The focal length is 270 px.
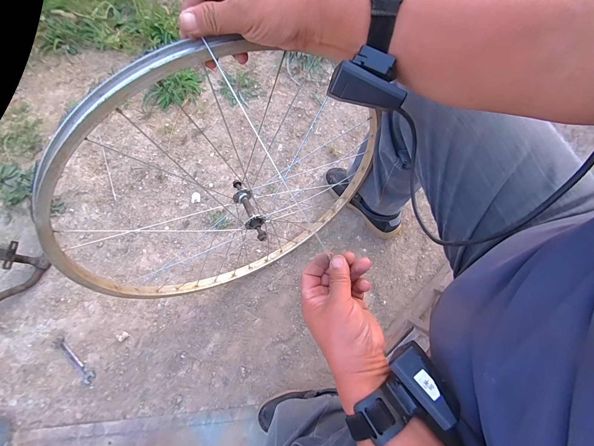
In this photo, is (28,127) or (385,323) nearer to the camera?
(385,323)

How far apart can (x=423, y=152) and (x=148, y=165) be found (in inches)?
32.12

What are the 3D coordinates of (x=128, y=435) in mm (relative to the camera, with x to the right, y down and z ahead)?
(-392, 494, 639)

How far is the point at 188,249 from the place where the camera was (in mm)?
799

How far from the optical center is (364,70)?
246mm

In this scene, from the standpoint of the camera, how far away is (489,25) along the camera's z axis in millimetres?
208

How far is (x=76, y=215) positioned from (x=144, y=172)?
228mm

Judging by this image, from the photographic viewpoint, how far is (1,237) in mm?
796

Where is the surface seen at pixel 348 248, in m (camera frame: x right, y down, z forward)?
(0.146, 0.071, 0.771)

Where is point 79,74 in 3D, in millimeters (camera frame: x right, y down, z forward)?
(-802, -546, 1008)

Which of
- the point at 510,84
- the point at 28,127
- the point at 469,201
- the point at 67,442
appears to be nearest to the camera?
the point at 510,84

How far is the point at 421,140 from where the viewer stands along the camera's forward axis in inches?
15.83

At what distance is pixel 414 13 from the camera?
223mm

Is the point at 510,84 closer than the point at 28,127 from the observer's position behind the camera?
Yes

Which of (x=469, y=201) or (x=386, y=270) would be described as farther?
(x=386, y=270)

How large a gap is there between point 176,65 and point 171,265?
2.073ft

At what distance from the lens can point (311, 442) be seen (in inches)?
14.08

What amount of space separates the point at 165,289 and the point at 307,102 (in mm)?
728

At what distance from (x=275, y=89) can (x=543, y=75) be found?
2.856ft

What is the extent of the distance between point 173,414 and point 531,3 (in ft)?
2.96

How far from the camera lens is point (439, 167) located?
39.0cm

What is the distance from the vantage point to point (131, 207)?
83.9 centimetres

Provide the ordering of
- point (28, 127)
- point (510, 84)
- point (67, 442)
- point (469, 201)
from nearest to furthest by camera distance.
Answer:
1. point (510, 84)
2. point (469, 201)
3. point (67, 442)
4. point (28, 127)
